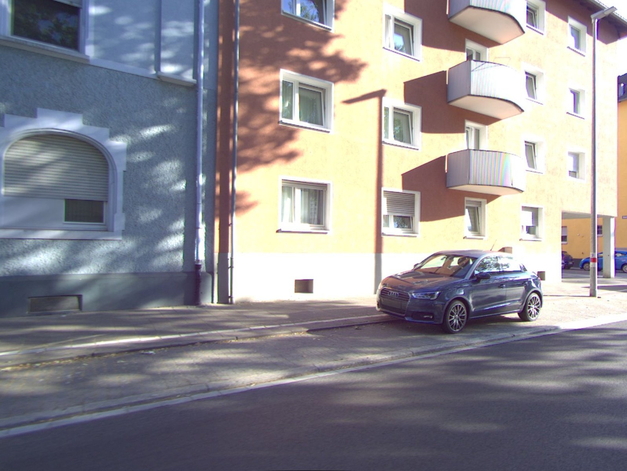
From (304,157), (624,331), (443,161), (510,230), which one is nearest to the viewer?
(624,331)

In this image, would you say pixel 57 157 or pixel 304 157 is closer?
pixel 57 157

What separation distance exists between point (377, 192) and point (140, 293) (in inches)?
275

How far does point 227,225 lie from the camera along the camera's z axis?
9128 mm

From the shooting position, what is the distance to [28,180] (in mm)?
7418

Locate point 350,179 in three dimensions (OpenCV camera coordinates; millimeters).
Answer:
(1056, -1520, 11030)

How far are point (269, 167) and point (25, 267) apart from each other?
545cm

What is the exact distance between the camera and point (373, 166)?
11447mm

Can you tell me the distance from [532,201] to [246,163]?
40.3 feet

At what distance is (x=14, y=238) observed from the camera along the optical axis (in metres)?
7.13

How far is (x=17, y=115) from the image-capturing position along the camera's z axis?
7.17 meters

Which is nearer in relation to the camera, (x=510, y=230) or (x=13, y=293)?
(x=13, y=293)

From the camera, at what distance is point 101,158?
804 centimetres

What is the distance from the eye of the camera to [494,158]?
41.4 feet

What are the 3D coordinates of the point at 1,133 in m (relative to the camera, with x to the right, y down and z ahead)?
(-5.72, -1.80, 7.05)

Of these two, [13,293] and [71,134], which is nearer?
[13,293]

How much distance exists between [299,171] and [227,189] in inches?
79.5

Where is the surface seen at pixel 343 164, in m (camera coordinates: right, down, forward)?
(0.85, -1.92, 10.88)

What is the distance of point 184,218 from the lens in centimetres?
873

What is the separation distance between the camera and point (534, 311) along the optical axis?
851 cm

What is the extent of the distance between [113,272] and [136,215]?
1214 mm

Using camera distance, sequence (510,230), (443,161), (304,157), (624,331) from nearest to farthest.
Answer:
(624,331)
(304,157)
(443,161)
(510,230)

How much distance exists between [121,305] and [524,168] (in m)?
15.0
